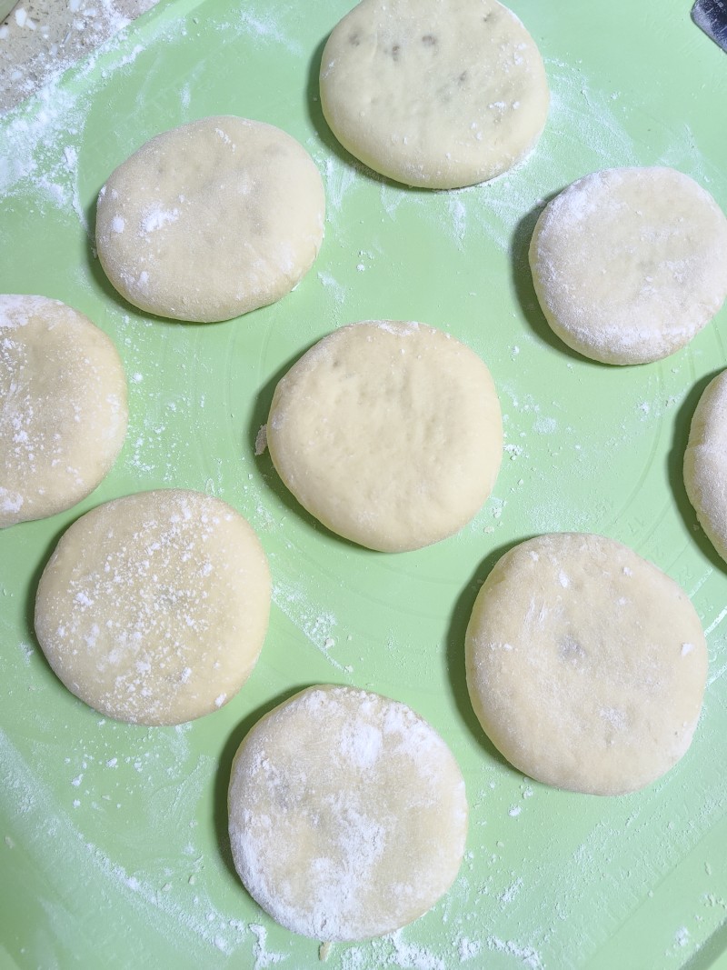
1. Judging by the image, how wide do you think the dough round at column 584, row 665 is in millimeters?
approx. 75 mm
